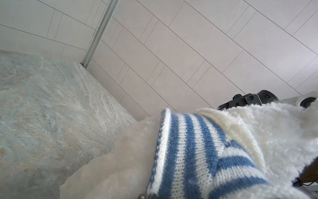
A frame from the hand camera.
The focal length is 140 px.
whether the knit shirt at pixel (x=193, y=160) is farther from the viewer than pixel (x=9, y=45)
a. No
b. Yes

a

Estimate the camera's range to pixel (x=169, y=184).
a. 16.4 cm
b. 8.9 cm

b

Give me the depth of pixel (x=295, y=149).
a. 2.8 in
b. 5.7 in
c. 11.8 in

b

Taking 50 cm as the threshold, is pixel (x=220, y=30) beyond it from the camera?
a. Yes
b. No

a

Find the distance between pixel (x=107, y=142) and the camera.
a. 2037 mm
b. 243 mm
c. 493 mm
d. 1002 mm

c

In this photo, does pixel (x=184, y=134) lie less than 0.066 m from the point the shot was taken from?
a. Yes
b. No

b

